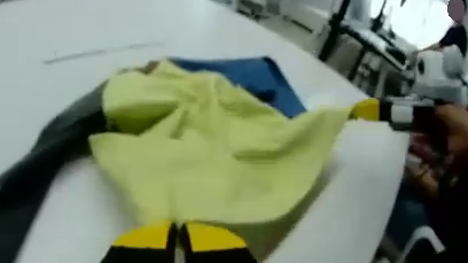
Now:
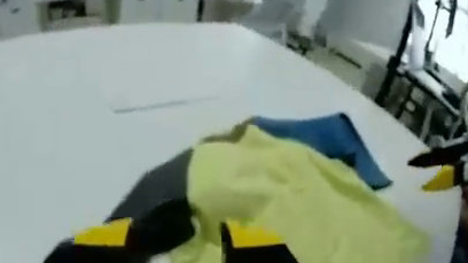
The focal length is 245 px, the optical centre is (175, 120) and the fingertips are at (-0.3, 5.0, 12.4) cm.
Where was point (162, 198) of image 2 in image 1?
[78, 117]
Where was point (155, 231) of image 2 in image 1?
[66, 140]
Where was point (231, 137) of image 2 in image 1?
[144, 69]
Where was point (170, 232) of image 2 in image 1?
[81, 142]
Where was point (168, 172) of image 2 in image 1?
[87, 100]
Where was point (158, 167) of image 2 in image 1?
[78, 99]
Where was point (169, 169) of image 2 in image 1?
[89, 97]
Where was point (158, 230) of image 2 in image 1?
[69, 139]
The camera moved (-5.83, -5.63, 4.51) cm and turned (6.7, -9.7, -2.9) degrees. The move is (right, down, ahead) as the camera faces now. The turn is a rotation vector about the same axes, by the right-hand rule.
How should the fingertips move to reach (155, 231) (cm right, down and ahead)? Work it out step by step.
In image 1: (66, 140)
Lens distortion: too large to triangulate
Estimated depth: about 21.7 cm
Right of the camera: about -2.0 cm
Down from the camera: about 10.6 cm
Offset = (right, down, depth) - fingertips = (-2.0, 10.6, 21.7) - (-0.3, 5.0, 12.4) = (-1.7, 5.6, 9.3) cm
Between the fingers? no
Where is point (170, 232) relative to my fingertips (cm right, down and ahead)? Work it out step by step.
In image 1: (81, 142)
Lens distortion: too large to triangulate
Estimated depth: about 22.1 cm
Right of the camera: about -0.5 cm
Down from the camera: about 10.9 cm
Offset = (right, down, depth) - fingertips = (-0.5, 10.9, 22.1) - (-0.3, 5.0, 12.4) = (-0.2, 5.9, 9.7) cm
Between the fingers? no
